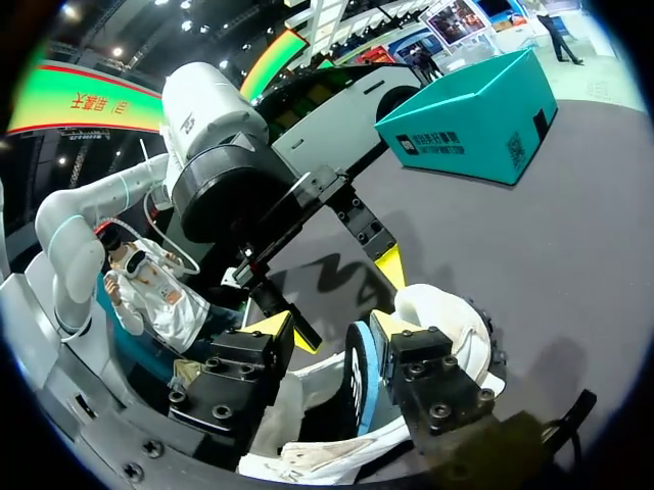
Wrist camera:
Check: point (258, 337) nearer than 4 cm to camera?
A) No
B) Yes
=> A
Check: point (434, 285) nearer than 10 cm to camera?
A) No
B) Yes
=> A
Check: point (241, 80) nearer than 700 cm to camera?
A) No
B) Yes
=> B
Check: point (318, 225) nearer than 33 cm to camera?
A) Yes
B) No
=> B
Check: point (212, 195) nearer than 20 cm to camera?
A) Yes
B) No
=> A
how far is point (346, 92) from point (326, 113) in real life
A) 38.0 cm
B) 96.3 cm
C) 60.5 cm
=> A
